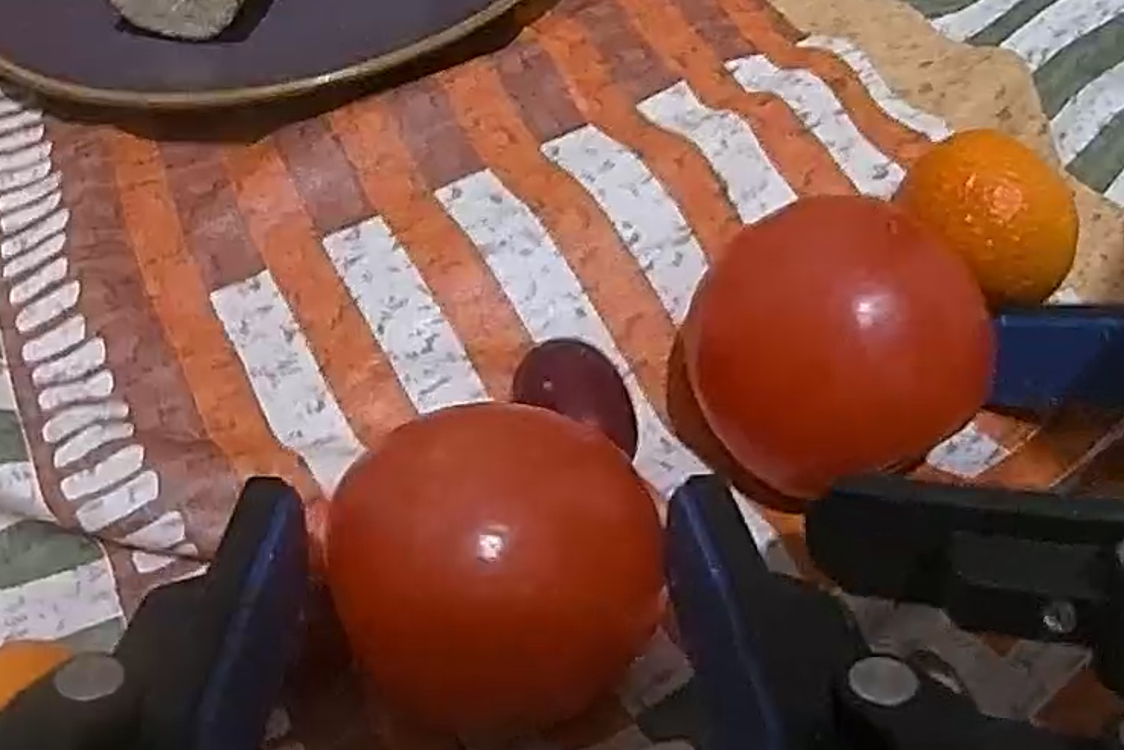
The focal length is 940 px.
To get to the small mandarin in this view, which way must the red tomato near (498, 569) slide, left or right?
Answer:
right
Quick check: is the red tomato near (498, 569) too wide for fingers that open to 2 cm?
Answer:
yes
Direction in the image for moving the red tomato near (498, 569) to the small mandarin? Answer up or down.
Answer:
up
